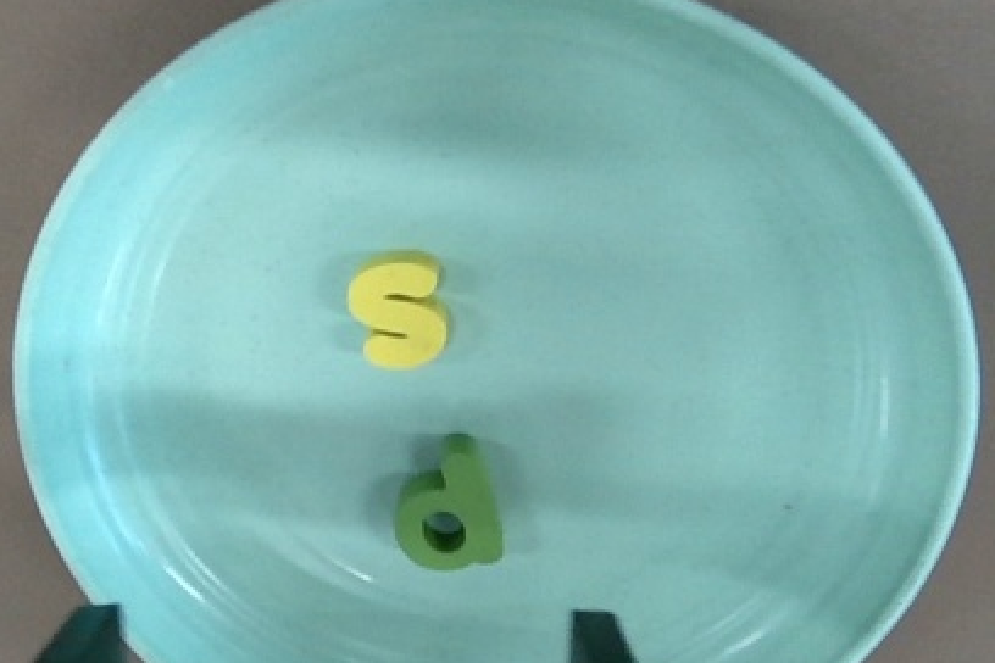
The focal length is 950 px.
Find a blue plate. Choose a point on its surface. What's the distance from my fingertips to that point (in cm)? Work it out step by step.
Where the fingertips would meet: at (353, 649), depth ≈ 16.4 cm
Blue plate: at (706, 369), depth ≈ 20.9 cm
Forward = object depth - fingertip depth = 20.9 - 16.4 = 4.5 cm
Right of the fingertips ≈ 7.5 cm
Down from the fingertips ≈ -4.6 cm
Total distance = sqrt(forward^2 + right^2 + down^2) = sqrt(4.5^2 + 7.5^2 + (-4.6)^2) = 9.9 cm
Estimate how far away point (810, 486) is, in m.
0.212
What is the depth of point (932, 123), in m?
0.188
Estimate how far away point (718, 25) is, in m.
0.158
